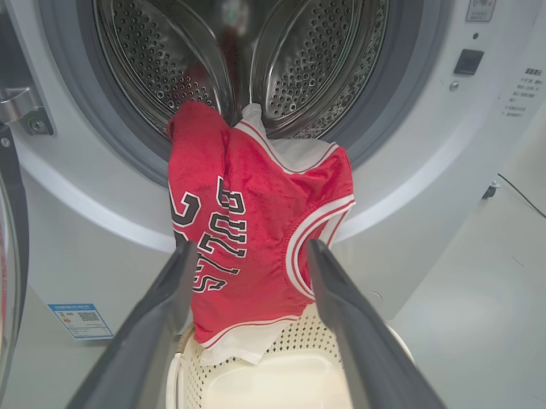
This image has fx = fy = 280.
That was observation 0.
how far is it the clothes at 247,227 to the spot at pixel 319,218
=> About 7.7 cm.
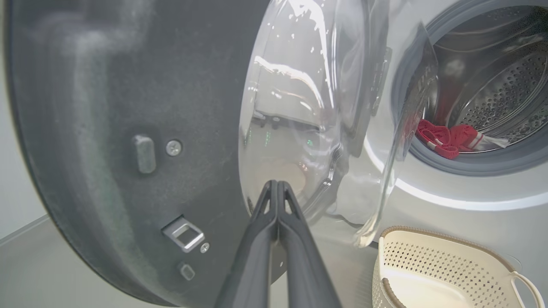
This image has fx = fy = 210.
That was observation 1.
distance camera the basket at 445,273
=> I'd say 47.0 cm.
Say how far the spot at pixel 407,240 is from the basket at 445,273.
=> It comes to 12.5 cm.
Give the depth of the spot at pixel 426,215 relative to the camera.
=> Looks like 45.7 cm.
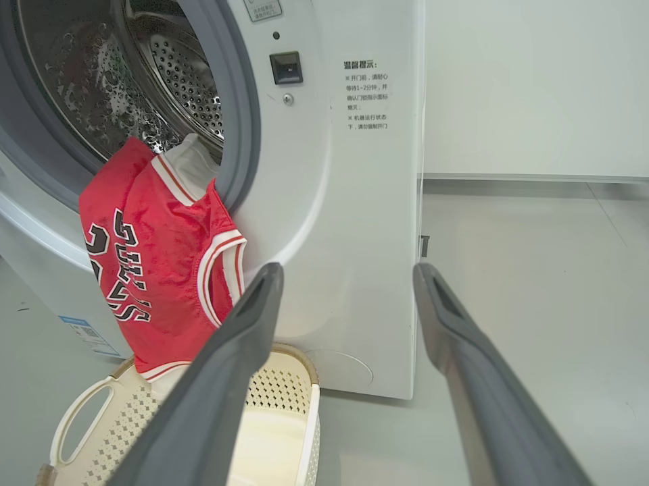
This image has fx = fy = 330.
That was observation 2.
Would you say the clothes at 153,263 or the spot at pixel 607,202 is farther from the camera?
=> The spot at pixel 607,202 is further.
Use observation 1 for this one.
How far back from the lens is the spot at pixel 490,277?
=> About 40.9 cm.
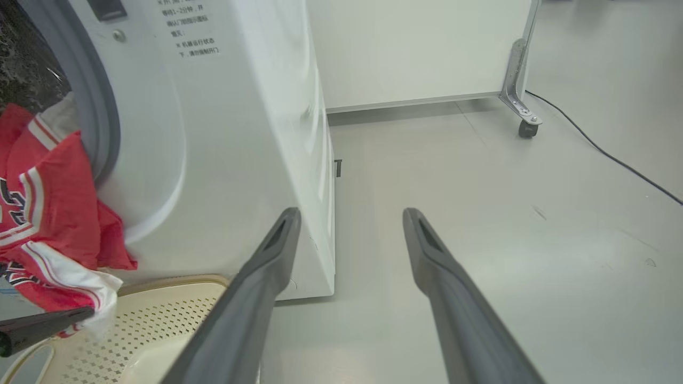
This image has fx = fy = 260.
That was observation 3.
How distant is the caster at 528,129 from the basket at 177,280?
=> ~86.1 cm
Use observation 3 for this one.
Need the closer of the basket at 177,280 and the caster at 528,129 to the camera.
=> Closer: the basket
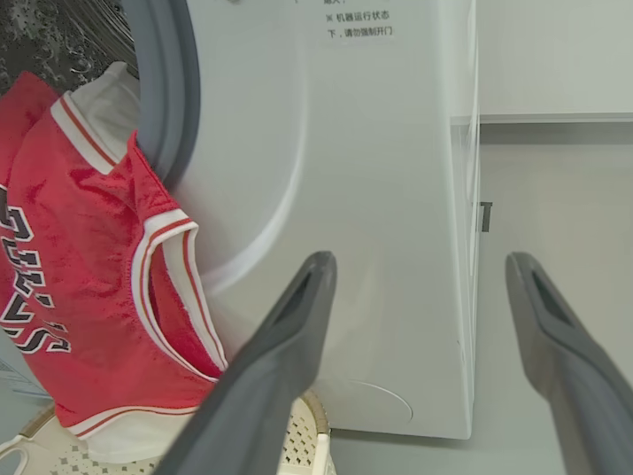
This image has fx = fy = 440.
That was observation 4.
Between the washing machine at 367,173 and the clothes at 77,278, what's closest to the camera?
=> The washing machine sits closer.
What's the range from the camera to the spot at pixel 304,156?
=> Somewhere near 22.2 cm.
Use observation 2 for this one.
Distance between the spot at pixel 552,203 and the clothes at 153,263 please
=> ~86.1 cm
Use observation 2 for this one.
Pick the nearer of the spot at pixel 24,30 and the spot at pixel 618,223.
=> The spot at pixel 24,30 is closest.
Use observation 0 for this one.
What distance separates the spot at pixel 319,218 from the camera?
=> It's roughly 30.3 cm from the lens.
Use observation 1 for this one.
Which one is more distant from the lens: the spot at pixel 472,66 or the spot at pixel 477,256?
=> The spot at pixel 472,66 is deeper.
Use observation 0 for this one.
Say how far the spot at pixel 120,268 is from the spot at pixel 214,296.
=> About 11.7 cm.
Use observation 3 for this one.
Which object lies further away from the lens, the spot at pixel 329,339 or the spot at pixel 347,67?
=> The spot at pixel 347,67 is further.
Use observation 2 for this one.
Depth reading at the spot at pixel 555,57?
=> 61.2 cm or so.
